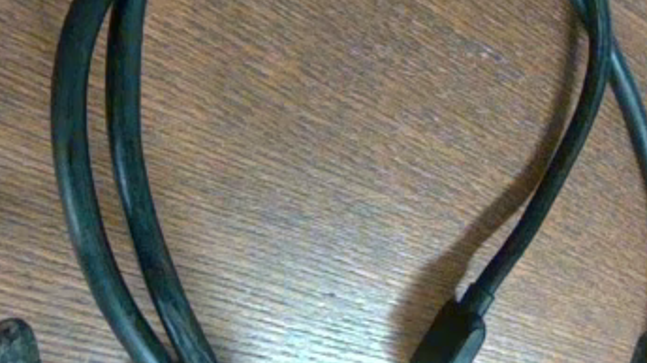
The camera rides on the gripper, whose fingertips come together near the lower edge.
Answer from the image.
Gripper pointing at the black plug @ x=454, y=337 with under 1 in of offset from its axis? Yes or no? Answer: No
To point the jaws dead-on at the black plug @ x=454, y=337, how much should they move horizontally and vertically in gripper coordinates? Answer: You'd move 3.0 cm to the right and 4.7 cm down.
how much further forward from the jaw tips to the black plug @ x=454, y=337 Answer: 5.4 cm or so.
